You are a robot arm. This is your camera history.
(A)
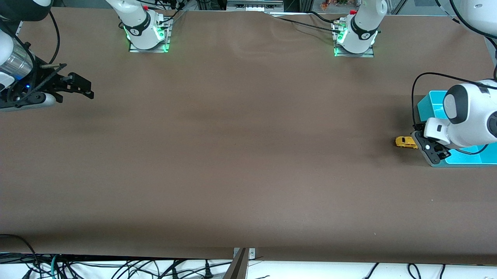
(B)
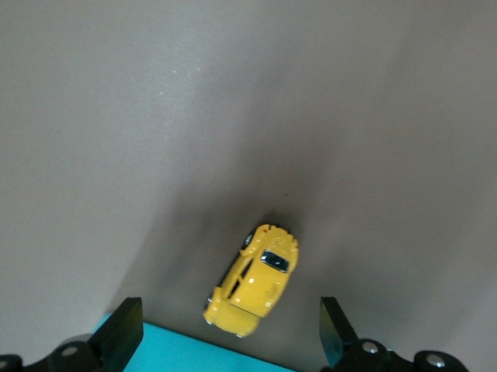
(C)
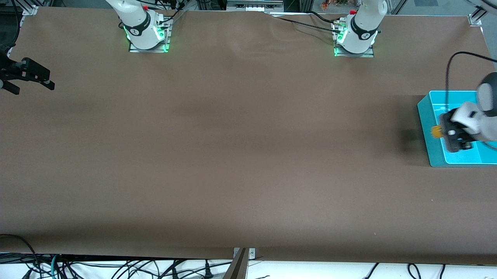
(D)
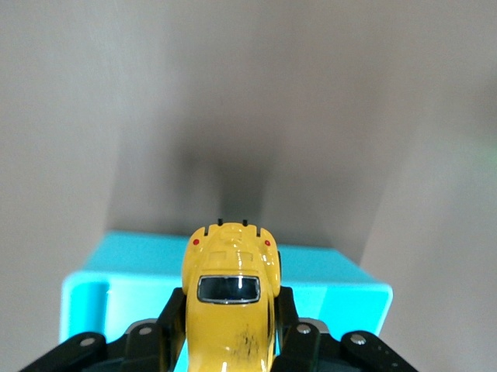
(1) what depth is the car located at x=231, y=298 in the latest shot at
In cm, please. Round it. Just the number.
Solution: 13
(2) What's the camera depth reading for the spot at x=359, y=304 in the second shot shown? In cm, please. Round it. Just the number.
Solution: 29
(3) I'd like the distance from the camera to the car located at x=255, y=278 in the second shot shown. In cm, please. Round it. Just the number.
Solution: 23
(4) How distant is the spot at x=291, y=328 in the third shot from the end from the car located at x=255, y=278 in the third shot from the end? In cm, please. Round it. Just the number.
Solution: 9
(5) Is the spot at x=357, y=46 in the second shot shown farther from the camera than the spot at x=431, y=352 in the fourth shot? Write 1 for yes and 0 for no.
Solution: 0
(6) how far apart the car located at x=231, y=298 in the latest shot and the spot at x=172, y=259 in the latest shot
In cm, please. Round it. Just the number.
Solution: 17
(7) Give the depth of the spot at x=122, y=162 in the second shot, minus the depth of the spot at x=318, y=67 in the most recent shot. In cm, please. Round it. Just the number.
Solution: -9
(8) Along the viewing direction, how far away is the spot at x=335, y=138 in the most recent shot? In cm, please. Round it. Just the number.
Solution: 36
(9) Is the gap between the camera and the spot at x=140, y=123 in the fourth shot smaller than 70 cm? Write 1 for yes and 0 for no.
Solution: 1
